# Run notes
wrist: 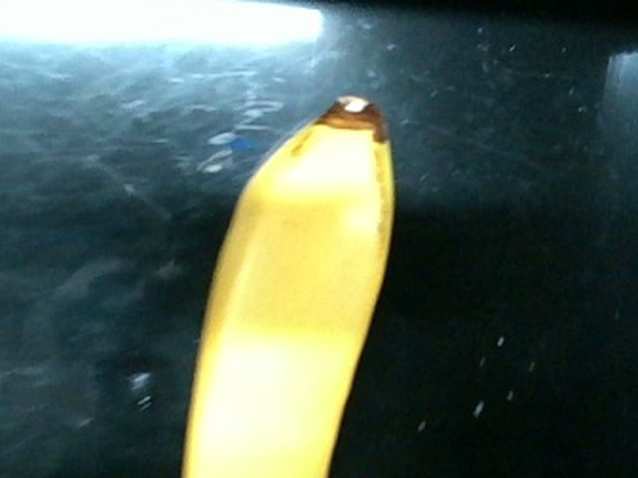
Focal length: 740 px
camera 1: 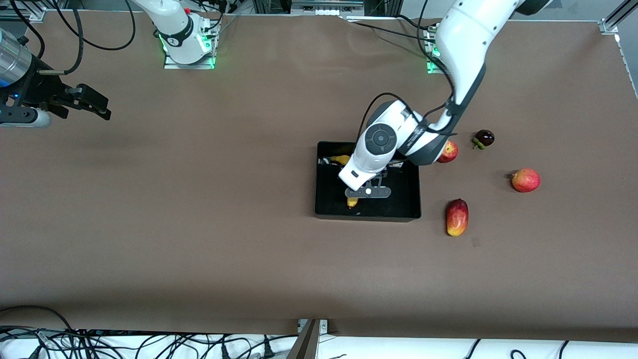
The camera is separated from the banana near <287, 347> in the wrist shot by one hundred fifty-seven millimetres.
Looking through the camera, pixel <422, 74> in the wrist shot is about one hundred eighty-five millimetres away.
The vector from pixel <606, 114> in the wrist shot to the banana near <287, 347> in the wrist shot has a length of one hundred two millimetres.
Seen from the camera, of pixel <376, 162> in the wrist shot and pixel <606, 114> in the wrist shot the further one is pixel <606, 114> in the wrist shot.
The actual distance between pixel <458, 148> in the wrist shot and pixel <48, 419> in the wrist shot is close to one hundred twenty-nine millimetres.
